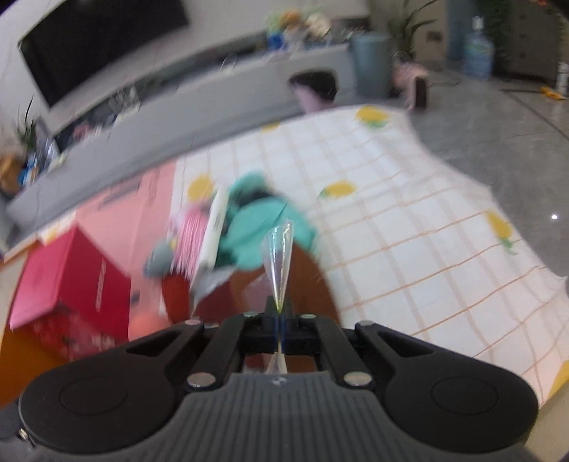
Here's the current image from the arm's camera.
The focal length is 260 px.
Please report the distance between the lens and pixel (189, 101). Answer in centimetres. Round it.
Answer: 136
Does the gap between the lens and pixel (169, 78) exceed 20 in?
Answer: yes
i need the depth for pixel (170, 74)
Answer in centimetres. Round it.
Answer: 141
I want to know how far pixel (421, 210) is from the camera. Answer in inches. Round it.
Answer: 11
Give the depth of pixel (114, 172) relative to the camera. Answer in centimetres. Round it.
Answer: 155
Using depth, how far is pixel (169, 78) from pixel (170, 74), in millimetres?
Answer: 24
